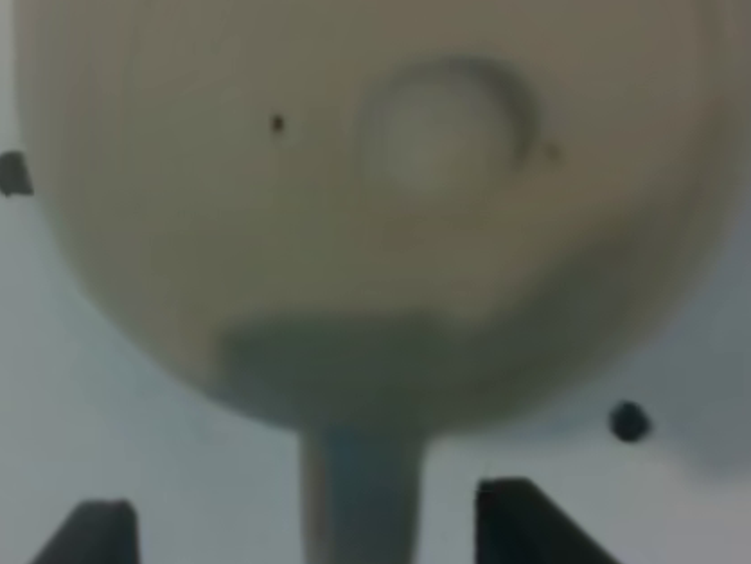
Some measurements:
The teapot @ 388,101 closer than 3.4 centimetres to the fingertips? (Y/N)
N

